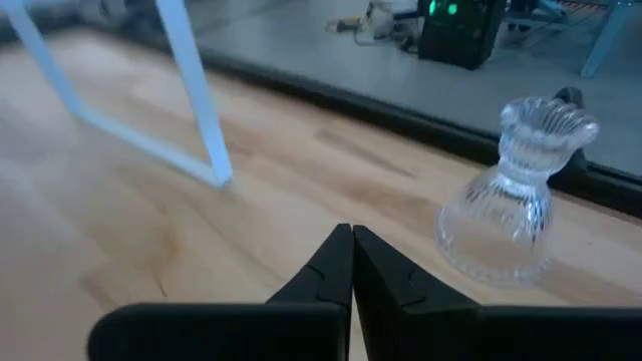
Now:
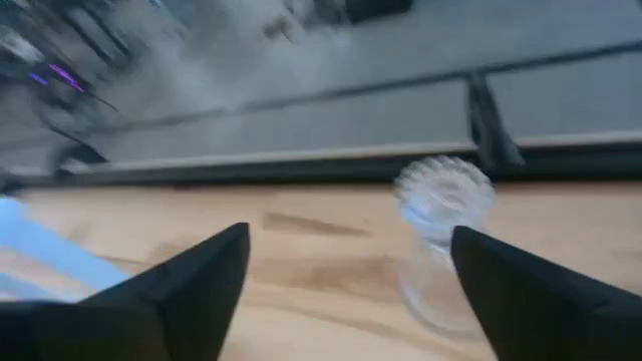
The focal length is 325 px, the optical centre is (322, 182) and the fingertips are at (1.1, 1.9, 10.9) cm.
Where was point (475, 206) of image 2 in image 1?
[585, 134]
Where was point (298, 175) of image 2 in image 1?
[365, 110]
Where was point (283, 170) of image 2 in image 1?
[353, 101]
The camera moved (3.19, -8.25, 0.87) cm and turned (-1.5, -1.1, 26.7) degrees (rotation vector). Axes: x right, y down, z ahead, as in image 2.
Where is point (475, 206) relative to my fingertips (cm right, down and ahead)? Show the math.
Match in image 1: (585, 134)
Lens distortion: small
With the camera's turn undone = (585, 134) rotated by (1.5, 1.1, -26.7) degrees = (545, 7)
Parallax in y = 7 - 206 = -199 px
Pixels from centre = 7 - 182 = -175 px
Depth = (focal length · move down - pixels from centre · move ahead) / parallax = (325 · (-8.25) - (-175) · 0.87) / (-199) = (-2681.25 - (-152.25)) / (-199) = -2529 / (-199) = 12.7 cm
Right of the camera = (x - centre x) · depth / focal length = (475 - 322) · 12.7 / 325 = 6.0 cm
Down from the camera = (y - centre y) · depth / focal length = (206 - 182) · 12.7 / 325 = 0.9 cm
From the fingertips = (right, down, depth) - fingertips = (6.0, 0.9, 12.7) - (1.1, 1.9, 10.9) = (4.9, -1.0, 1.8) cm
Between the fingers? no
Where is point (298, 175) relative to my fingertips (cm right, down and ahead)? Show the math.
Match in image 1: (365, 110)
Lens distortion: small
With the camera's turn undone = (365, 110) rotated by (1.5, 1.1, -26.7) degrees = (332, 88)
Parallax in y = 88 - 175 = -87 px
Pixels from centre = 88 - 182 = -94 px
Depth = (focal length · move down - pixels from centre · move ahead) / parallax = (325 · (-8.25) - (-94) · 0.87) / (-87) = (-2681.25 - (-81.78)) / (-87) = -2599.47 / (-87) = 29.9 cm
Right of the camera = (x - centre x) · depth / focal length = (298 - 322) · 29.9 / 325 = -2.2 cm
Down from the camera = (y - centre y) · depth / focal length = (175 - 182) · 29.9 / 325 = -0.6 cm
From the fingertips = (right, down, depth) - fingertips = (-2.2, -0.6, 29.9) - (1.1, 1.9, 10.9) = (-3.3, -2.5, 19.0) cm
Between the fingers? no
